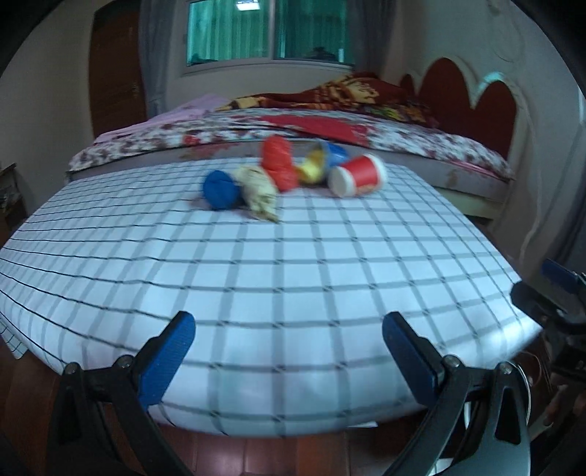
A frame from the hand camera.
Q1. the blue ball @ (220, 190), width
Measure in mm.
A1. around 50 mm

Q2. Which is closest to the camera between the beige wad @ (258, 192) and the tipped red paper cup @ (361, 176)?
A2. the beige wad

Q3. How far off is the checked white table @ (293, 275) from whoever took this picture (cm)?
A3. around 21.7 cm

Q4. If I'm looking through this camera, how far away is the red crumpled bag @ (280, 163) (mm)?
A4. around 332 mm

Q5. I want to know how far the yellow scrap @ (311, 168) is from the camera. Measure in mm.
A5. around 356 mm

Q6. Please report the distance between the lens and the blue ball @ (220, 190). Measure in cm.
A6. around 29.6 cm

